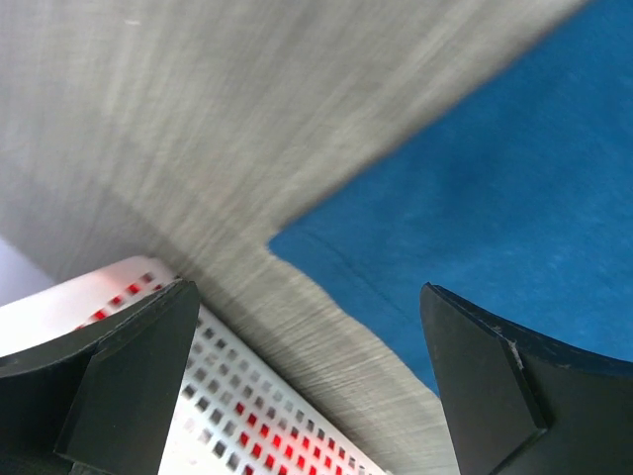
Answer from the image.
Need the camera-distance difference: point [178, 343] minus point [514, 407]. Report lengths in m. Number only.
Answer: 0.047
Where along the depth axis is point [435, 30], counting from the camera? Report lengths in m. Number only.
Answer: 0.128
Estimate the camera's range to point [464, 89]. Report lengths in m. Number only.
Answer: 0.135
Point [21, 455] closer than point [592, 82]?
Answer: yes
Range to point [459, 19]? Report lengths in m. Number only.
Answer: 0.123
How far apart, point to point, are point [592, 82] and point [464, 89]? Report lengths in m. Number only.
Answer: 0.038
